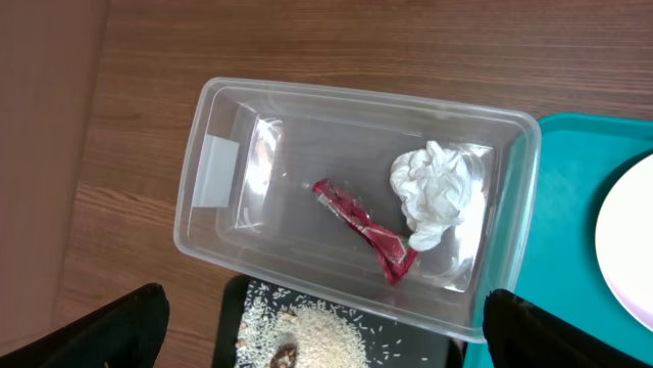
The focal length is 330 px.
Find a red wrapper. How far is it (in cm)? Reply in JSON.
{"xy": [395, 255], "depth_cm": 35.3}
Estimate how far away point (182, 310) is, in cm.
46.6
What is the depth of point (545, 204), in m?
0.34
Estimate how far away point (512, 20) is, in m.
0.36
